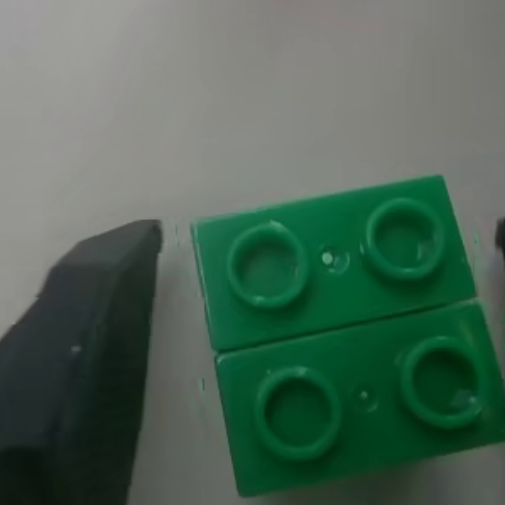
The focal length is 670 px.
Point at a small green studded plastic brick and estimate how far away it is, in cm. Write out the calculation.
Location: (384, 392)
Opposite edges: (227, 427), (498, 368)
Apparent span = sqrt((498 - 227)^2 + (427 - 368)^2) = 277 px
Physical span: about 3.3 cm
Distance from the camera = focal length * physical span / apparent span = 670 * 3.3 / 277 = 8.0 cm
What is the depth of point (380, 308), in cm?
8.4
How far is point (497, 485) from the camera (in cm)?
9.3
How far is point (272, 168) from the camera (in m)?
0.11
